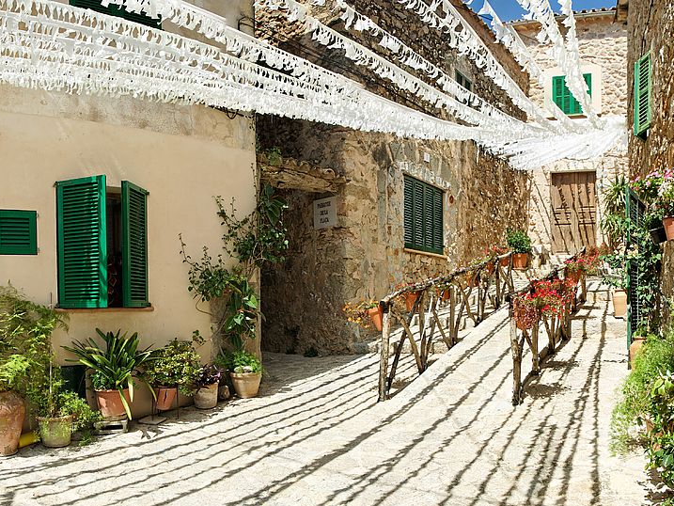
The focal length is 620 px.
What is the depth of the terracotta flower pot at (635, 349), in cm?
555.1
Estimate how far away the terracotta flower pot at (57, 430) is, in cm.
509.0
